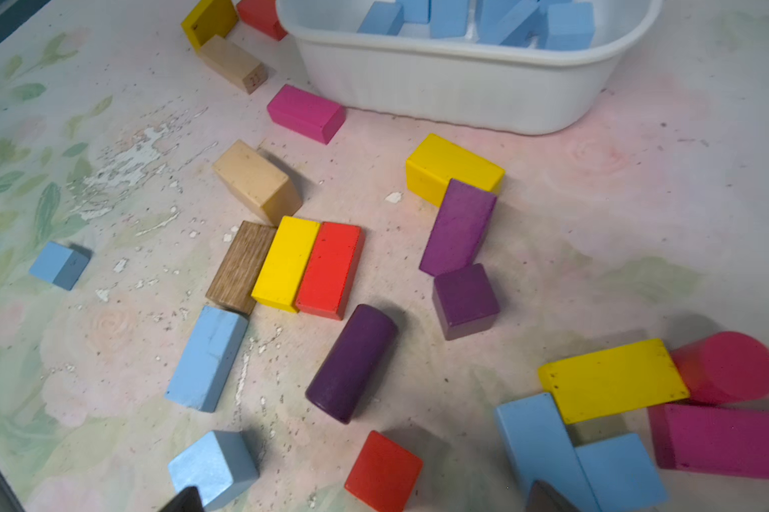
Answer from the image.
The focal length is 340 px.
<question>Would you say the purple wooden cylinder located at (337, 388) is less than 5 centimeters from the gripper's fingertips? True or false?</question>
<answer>False.</answer>
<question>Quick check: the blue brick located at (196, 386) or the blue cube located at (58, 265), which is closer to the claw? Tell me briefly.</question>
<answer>Pretty sure it's the blue brick.</answer>
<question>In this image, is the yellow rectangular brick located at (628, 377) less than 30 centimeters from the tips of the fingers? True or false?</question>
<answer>True.</answer>
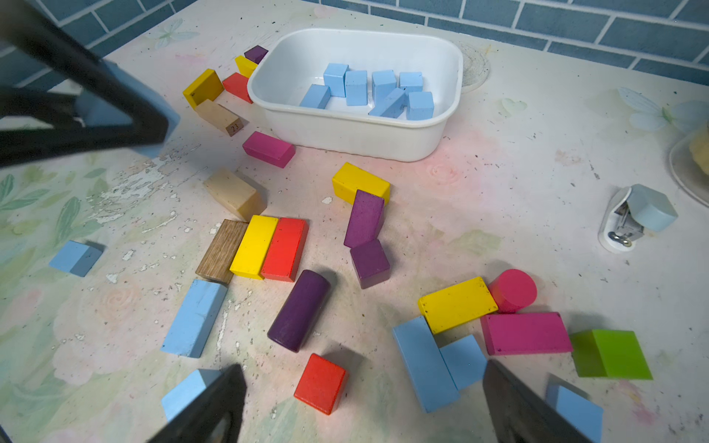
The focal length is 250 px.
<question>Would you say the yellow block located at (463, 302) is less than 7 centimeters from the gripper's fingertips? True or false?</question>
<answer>False.</answer>
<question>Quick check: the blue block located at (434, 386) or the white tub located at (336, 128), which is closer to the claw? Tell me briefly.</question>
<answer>Pretty sure it's the blue block.</answer>
